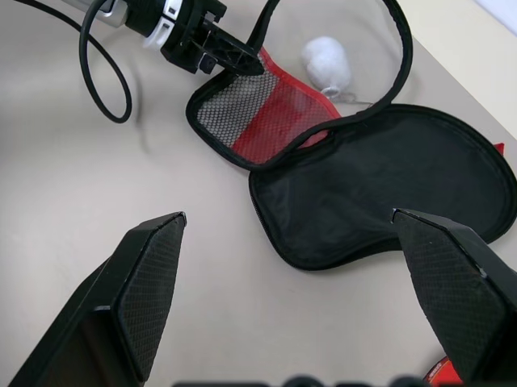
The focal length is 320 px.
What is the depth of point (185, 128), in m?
0.314
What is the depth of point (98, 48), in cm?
33.4
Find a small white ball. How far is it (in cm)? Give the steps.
Location: (326, 60)
Endpoints: (317, 38), (337, 93)
Size in pixels = √((337 - 317)² + (93 - 38)²) = 59 px
Physical size ≈ 6.2 cm
Distance from the camera = focal length · physical size / size in pixels = 320 · 6.2 / 59 = 33.6 cm
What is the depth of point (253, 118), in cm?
32.1
